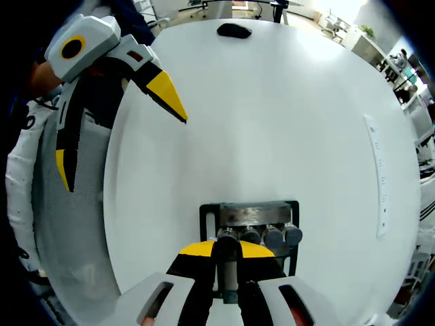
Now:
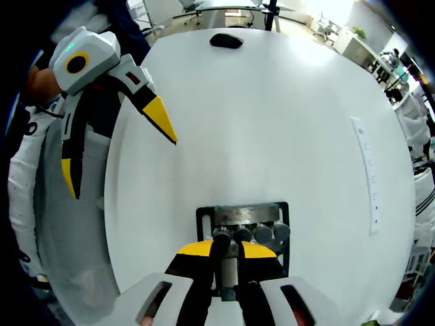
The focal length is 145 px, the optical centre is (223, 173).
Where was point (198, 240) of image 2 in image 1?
[201, 239]
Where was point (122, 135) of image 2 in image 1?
[124, 126]
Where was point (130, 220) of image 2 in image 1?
[129, 216]
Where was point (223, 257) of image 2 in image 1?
[227, 259]
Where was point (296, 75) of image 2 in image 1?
[306, 69]
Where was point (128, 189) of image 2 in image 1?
[128, 183]
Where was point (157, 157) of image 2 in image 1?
[159, 150]
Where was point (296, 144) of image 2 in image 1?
[307, 140]
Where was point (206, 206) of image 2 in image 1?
[210, 203]
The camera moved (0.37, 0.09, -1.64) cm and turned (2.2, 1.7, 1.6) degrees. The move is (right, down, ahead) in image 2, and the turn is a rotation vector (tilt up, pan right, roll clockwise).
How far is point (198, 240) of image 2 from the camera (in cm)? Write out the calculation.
Match in image 1: (201, 239)
Lens distortion: too large to triangulate
Estimated depth ≈ 19.5 cm
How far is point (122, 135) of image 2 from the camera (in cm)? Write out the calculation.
Match in image 1: (124, 126)
Lens distortion: too large to triangulate
Estimated depth ≈ 23.8 cm
